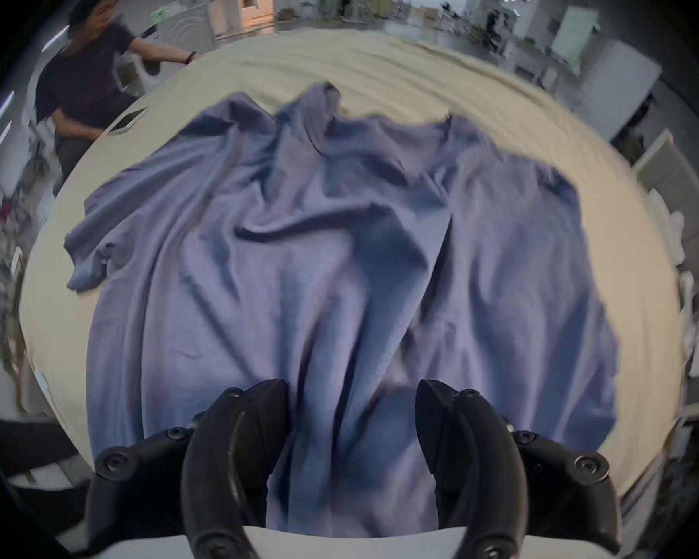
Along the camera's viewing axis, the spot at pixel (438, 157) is 19.3cm out.
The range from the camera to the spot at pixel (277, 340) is 13.2cm.
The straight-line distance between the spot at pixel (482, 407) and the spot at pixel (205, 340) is 16.0cm.
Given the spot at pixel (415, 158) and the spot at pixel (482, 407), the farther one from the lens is the spot at pixel (415, 158).
